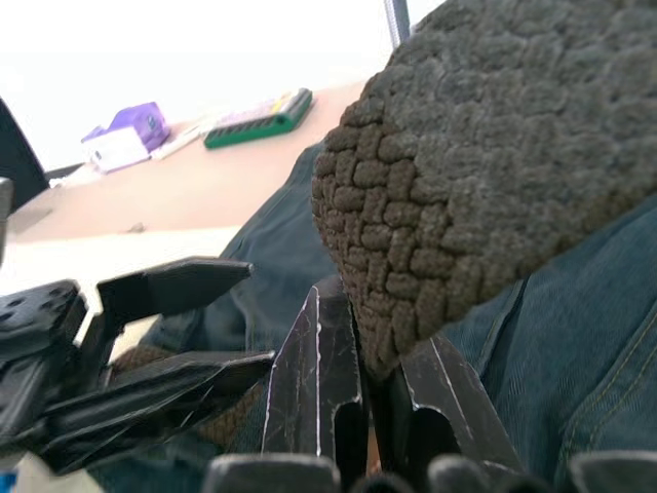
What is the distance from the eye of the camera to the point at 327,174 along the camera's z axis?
0.069 metres

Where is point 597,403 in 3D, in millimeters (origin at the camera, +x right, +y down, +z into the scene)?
(104, 59, 153)

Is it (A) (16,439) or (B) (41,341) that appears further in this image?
(B) (41,341)

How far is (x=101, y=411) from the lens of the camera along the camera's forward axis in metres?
0.122

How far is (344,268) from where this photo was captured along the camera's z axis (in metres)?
0.068

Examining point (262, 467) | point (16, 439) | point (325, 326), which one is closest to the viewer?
point (262, 467)

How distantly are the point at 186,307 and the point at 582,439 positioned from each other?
7.06 inches

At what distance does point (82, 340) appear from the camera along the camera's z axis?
0.529ft

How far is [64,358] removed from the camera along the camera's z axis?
143 mm

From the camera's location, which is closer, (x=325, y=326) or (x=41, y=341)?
(x=325, y=326)

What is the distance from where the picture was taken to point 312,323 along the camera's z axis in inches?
2.79

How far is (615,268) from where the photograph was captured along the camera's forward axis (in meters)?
0.191

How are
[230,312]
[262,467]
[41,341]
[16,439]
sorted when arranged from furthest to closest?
[230,312], [41,341], [16,439], [262,467]

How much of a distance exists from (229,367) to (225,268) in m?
0.081

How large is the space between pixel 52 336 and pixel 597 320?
218 mm

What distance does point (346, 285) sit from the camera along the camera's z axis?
69 mm

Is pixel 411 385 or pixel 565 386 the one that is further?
pixel 565 386

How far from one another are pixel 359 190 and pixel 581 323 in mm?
160

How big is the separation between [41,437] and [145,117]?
650 millimetres

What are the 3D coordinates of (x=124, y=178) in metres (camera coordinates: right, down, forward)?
(-0.312, -0.107, 0.611)

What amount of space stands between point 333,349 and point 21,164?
104.2cm

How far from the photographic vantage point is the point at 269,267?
11.46 inches

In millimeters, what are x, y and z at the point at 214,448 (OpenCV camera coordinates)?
(-52, 91, 181)
